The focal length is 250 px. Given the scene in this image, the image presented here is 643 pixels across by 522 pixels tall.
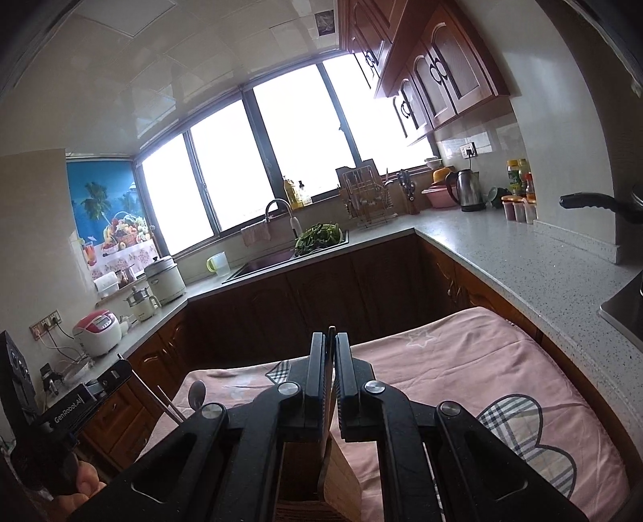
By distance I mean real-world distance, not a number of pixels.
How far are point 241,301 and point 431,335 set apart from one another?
114.5 cm

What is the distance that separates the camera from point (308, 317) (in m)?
1.377

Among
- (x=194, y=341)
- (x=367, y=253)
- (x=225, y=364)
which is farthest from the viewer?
(x=225, y=364)

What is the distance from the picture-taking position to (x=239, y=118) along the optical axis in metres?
1.711

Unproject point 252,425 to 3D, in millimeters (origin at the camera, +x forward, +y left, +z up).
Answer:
(61, 22, -44)

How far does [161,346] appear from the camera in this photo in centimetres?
108.9

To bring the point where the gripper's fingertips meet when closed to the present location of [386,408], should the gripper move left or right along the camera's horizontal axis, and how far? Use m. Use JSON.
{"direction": "right", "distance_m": 0.017}

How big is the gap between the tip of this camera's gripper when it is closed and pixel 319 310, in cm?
123.8

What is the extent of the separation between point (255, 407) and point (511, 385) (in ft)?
1.224

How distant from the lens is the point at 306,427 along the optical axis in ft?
0.224

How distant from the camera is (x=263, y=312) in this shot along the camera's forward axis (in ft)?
4.541

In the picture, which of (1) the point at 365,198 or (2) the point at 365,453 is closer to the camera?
(2) the point at 365,453

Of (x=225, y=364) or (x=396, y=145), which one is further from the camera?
(x=396, y=145)

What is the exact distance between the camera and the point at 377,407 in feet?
0.236

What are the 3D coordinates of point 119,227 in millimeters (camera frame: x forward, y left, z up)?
(1560, 1794, 421)

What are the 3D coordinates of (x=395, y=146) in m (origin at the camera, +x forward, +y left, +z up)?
(1.701, -0.540, 1.009)

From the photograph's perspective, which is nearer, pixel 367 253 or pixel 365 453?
pixel 365 453

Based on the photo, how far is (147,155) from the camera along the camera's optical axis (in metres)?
1.774

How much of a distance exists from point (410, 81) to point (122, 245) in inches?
94.68

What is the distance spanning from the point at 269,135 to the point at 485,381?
2092 mm

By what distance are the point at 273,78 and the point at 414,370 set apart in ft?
7.305

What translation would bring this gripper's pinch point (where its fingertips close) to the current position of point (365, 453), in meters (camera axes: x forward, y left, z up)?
(0.144, -0.052, -0.208)

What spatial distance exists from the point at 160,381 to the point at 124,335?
38.6 cm

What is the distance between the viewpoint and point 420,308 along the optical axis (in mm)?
1290

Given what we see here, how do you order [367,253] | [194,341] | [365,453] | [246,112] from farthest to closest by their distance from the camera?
[246,112], [194,341], [367,253], [365,453]

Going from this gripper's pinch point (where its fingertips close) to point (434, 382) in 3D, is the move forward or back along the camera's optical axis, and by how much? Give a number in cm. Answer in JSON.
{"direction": "forward", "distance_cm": 22.2}

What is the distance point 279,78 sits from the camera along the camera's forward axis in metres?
1.575
